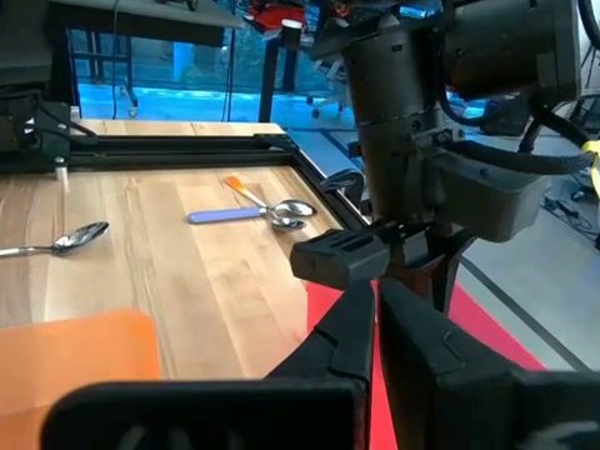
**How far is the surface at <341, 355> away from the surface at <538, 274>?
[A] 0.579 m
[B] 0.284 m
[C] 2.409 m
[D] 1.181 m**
C

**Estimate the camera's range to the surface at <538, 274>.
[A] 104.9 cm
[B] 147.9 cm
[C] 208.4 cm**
C

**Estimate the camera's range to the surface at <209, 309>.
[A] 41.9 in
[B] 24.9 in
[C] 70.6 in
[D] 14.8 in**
D

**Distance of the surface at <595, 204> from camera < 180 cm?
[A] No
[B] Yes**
A

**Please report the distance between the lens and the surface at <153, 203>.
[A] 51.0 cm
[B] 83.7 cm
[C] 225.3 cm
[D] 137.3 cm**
A

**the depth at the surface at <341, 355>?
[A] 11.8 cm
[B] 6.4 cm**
B

